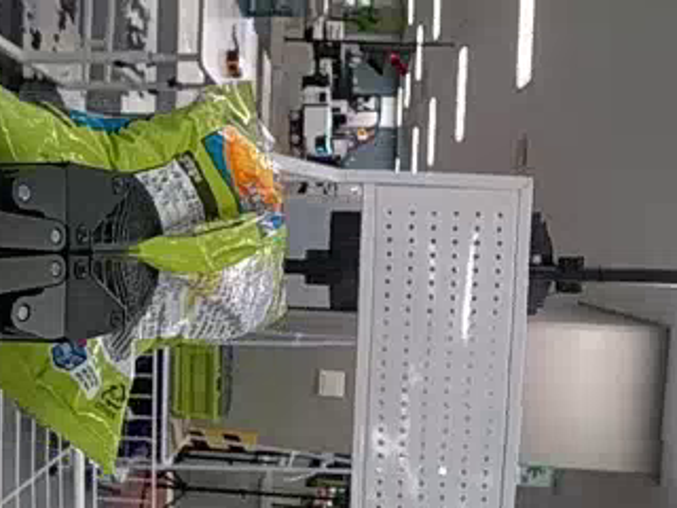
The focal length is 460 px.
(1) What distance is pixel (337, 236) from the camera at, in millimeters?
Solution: 1499 mm
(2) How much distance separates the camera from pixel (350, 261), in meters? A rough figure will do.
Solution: 1.46 m
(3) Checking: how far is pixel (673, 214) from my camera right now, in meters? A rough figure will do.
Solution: 2.26 m
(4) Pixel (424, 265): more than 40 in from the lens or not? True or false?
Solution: false
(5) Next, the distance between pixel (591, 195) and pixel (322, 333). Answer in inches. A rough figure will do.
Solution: 76 in
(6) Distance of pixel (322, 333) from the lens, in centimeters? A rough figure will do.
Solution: 223 cm
